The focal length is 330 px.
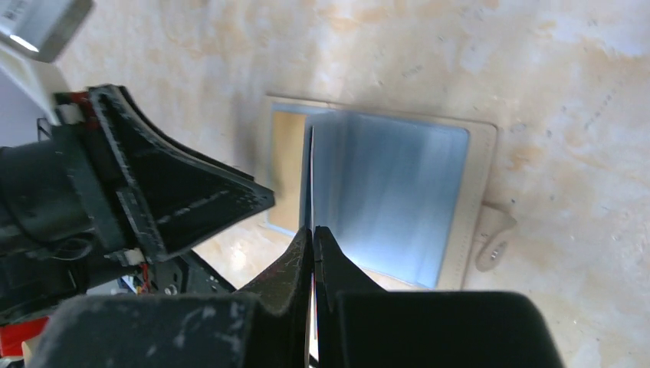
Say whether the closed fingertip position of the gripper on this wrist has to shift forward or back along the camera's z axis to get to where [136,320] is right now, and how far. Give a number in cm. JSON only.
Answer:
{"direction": "back", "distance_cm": 11.7}

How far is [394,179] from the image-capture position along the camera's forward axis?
19.8 centimetres

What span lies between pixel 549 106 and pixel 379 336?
0.163 m

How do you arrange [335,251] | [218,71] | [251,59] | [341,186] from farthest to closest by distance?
[218,71] → [251,59] → [341,186] → [335,251]

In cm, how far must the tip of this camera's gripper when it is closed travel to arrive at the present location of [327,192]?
7.5

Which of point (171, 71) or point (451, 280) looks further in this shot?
point (171, 71)

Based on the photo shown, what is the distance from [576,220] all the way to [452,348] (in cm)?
16.2

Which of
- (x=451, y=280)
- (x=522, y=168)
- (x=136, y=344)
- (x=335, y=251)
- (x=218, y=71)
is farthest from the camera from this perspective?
(x=218, y=71)

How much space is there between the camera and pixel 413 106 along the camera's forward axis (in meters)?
0.187

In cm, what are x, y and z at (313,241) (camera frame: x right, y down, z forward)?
(-0.4, 2.0, 12.3)

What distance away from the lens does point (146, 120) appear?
0.218 meters

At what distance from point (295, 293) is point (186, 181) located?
0.148 meters

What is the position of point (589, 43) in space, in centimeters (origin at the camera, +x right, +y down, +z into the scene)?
(11.2, -6.1, 13.9)

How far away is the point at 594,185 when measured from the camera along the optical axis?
0.482ft

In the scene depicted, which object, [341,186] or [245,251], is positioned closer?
[341,186]

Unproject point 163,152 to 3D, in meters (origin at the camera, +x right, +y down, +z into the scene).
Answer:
(-0.091, -0.019, 0.187)

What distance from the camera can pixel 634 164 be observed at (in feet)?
0.454

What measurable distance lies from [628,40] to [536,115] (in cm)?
4.1

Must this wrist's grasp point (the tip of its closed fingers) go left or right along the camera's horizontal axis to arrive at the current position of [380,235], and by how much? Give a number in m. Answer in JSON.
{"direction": "right", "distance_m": 0.039}

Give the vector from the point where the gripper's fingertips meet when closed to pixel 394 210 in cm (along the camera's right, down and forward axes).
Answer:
(4.6, -0.6, 5.2)

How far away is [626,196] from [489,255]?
0.212 feet

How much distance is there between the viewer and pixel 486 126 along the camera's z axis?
168 mm

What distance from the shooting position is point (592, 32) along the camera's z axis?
0.453 feet

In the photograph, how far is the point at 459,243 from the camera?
18.6 centimetres

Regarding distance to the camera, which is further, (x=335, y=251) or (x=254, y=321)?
(x=335, y=251)

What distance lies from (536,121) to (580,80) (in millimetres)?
23

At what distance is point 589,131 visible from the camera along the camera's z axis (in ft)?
0.474
